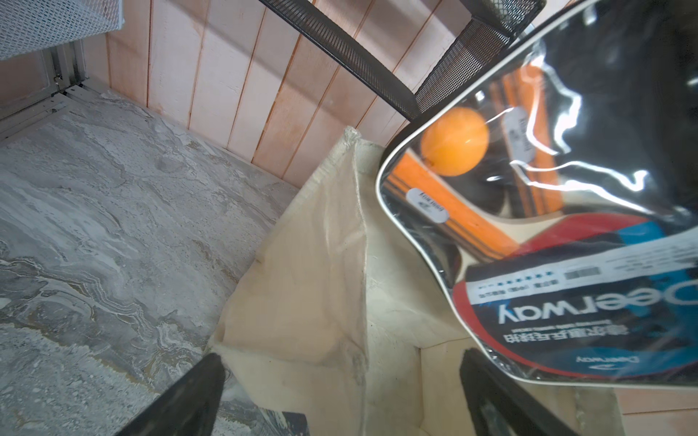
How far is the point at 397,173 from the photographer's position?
129mm

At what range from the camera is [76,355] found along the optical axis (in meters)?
0.22

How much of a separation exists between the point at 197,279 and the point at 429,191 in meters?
0.30

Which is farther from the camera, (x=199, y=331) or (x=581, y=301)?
(x=199, y=331)

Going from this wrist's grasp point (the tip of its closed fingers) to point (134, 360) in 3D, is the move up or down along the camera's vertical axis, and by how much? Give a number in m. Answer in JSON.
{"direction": "down", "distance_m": 0.075}

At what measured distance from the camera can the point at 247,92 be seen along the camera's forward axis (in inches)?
15.67

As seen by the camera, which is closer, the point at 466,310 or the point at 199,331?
the point at 466,310

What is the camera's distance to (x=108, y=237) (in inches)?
11.01

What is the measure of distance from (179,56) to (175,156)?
0.459 feet

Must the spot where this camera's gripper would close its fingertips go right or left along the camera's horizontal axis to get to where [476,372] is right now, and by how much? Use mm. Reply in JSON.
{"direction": "right", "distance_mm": 45}

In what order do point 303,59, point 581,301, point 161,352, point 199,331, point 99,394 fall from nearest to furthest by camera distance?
point 581,301
point 99,394
point 161,352
point 199,331
point 303,59

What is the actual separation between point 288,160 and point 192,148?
16.1 cm

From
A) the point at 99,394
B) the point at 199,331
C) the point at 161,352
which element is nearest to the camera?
the point at 99,394

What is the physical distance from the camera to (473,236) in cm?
14.2

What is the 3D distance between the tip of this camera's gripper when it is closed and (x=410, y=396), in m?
0.34

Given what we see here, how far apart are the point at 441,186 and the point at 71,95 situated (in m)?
0.52

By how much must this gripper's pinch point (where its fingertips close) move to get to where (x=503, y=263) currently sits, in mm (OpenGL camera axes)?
(96, 27, -52)

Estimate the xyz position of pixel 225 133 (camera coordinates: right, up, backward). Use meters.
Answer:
(-0.214, 0.150, -0.445)

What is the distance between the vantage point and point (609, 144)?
0.344 ft

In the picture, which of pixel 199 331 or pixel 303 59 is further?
pixel 303 59

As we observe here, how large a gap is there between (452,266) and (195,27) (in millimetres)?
442

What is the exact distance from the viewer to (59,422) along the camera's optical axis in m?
0.20

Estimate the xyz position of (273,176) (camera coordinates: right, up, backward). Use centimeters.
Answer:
(-13.8, 8.4, -47.8)

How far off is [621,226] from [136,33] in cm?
55.5

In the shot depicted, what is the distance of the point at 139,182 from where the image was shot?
333mm

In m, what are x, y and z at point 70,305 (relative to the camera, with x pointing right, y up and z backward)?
(-0.262, -0.074, -0.234)

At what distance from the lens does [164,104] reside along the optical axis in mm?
414
